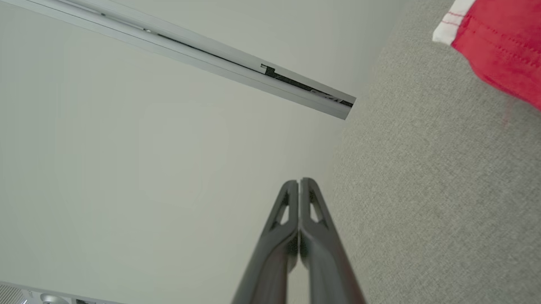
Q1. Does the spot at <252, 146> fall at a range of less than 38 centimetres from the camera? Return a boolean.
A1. false

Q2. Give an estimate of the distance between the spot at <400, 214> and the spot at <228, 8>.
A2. 58.6 centimetres

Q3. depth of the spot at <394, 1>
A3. 60.2 centimetres

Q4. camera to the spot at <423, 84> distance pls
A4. 22.9 centimetres

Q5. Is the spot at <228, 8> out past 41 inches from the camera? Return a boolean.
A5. false

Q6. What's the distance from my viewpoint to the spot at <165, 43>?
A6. 65.8 centimetres

